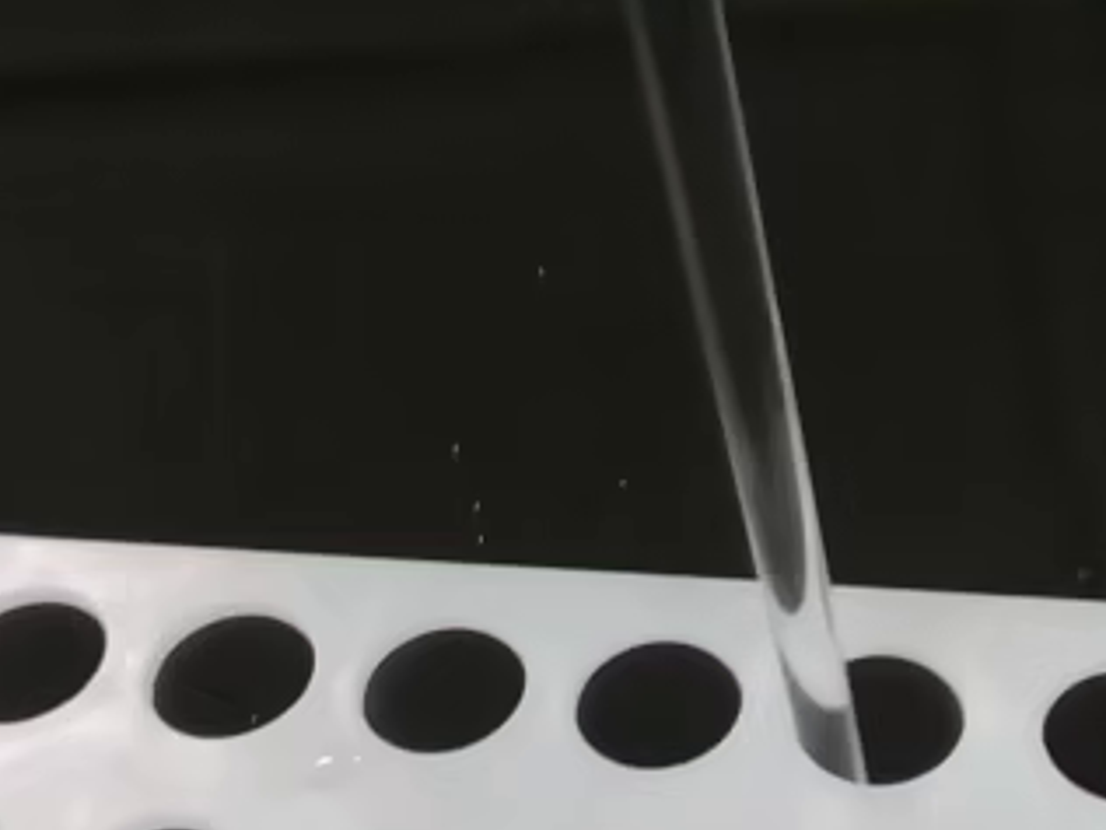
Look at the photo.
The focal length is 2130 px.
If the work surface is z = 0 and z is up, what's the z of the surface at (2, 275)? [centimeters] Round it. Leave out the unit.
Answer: 0
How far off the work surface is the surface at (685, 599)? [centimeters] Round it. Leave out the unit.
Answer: 9
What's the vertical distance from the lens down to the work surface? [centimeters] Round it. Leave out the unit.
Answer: 32
